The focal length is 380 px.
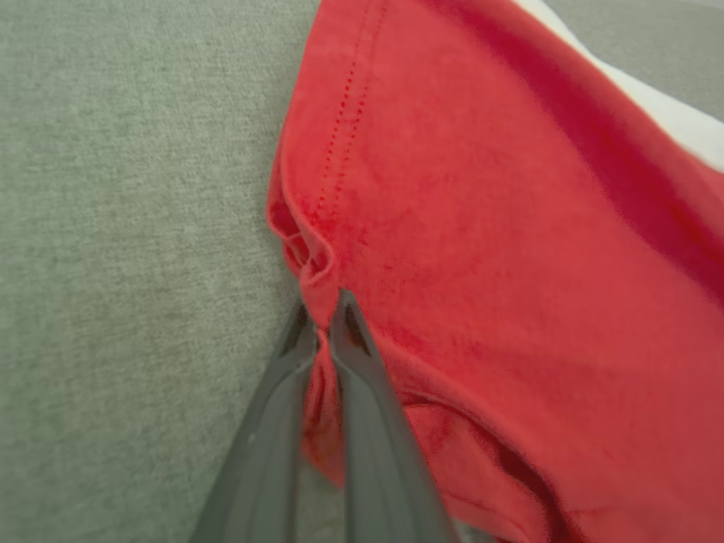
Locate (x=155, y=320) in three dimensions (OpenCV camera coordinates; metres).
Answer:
(-0.047, 0.011, 0.080)

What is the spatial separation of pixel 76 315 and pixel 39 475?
0.032 metres

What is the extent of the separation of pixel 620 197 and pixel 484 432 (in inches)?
3.91

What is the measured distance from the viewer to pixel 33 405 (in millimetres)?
67

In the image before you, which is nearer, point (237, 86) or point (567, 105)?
point (237, 86)

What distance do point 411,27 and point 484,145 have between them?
0.053 meters

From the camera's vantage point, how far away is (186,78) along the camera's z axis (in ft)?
0.346

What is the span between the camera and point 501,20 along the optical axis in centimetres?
14.0

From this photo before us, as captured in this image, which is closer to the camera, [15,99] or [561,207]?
[15,99]

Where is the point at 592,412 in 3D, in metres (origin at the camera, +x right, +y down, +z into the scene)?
(0.061, 0.038, 0.107)

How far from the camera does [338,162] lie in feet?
0.361

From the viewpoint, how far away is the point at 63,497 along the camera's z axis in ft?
0.213

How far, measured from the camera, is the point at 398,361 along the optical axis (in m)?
0.094

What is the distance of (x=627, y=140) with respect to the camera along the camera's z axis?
13.9 centimetres

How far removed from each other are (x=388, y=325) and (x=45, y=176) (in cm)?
9.5

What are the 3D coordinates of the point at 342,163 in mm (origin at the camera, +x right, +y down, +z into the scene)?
(-6, -32, 110)

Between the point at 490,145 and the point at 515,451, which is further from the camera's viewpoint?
the point at 490,145

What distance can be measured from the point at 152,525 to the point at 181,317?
42mm

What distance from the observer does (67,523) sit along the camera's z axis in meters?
0.064

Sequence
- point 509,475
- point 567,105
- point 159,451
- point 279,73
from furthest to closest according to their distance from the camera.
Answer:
1. point 567,105
2. point 279,73
3. point 509,475
4. point 159,451

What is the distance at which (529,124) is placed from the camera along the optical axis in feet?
0.450

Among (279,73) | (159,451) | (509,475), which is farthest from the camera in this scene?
(279,73)

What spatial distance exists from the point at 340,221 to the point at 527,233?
0.060 meters
